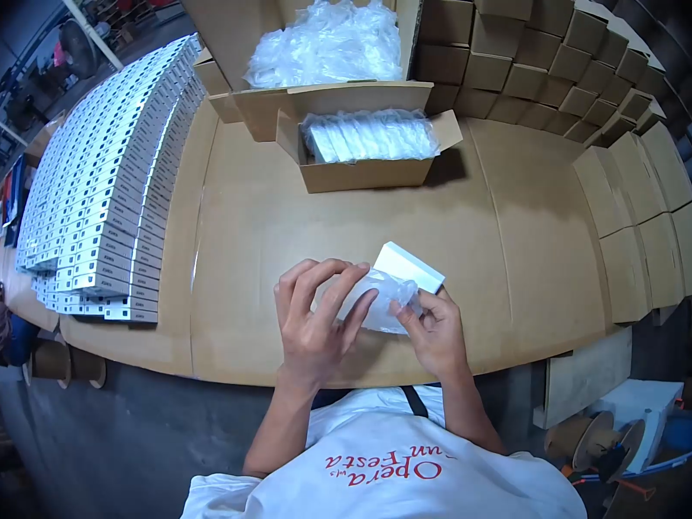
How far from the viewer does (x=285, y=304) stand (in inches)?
9.66

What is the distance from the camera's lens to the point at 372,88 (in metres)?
0.33

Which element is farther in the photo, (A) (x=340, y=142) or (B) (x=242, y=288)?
(B) (x=242, y=288)

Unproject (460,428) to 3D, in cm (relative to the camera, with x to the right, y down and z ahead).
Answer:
(15.8, 23.2, 28.8)

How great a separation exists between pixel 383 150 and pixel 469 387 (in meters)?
0.36

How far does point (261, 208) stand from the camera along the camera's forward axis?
484 mm

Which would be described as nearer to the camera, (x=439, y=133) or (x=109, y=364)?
(x=439, y=133)

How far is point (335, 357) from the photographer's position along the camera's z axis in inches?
10.37

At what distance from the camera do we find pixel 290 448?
0.985ft

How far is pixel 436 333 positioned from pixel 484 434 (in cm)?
18.8

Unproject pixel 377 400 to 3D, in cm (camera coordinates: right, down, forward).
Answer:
(5.7, 25.4, 43.3)

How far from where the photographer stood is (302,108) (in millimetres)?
372

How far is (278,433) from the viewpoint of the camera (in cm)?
29.1

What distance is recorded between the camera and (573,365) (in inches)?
36.19

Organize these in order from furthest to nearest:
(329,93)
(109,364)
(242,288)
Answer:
(109,364) → (242,288) → (329,93)

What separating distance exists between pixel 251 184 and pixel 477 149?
486 mm

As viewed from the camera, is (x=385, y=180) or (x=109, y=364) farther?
(x=109, y=364)

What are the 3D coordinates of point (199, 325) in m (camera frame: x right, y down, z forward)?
(-0.272, 0.123, 0.432)

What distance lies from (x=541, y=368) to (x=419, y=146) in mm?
1354

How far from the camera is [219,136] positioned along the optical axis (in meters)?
0.53

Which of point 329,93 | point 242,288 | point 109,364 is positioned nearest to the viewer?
point 329,93

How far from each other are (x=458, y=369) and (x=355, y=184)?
1.142ft

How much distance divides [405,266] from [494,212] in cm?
28.7
